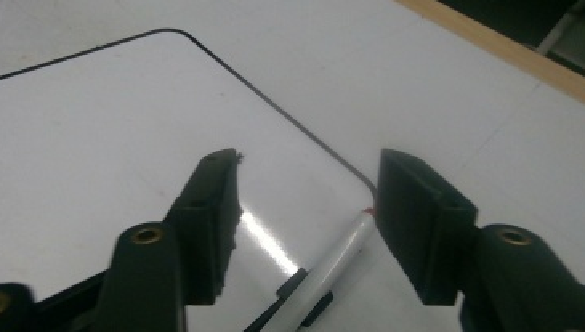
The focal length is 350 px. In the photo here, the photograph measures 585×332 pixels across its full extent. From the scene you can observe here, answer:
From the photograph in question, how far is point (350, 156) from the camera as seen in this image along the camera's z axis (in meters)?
0.21

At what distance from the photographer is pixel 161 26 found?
26.4 cm

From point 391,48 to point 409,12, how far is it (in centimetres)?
8.1

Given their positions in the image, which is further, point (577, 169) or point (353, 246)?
point (577, 169)

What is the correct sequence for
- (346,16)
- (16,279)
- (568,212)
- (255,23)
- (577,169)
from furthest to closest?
1. (346,16)
2. (255,23)
3. (577,169)
4. (568,212)
5. (16,279)

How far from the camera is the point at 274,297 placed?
14.5cm

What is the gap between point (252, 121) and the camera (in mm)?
211

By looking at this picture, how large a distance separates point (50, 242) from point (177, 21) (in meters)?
0.20

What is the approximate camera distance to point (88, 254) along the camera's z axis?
14.3cm

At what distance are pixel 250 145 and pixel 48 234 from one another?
0.346ft

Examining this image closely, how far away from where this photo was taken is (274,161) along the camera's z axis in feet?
0.63

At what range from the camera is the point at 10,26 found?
0.23 metres

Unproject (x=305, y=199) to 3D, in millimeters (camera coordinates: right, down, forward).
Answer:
(6, 17, 180)

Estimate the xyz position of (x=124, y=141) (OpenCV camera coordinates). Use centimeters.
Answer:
(-9.1, -1.3, 18.4)

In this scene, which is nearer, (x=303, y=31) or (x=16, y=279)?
(x=16, y=279)

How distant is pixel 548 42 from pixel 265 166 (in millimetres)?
1538

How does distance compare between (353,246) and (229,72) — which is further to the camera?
(229,72)

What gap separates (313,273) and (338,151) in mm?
85

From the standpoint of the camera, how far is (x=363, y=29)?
31.2cm

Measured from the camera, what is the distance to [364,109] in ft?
0.79

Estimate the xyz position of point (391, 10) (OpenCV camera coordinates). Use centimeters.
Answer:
(9.8, -15.3, 34.6)

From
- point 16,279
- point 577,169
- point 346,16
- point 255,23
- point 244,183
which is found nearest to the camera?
point 16,279

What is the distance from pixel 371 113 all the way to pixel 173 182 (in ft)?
0.45
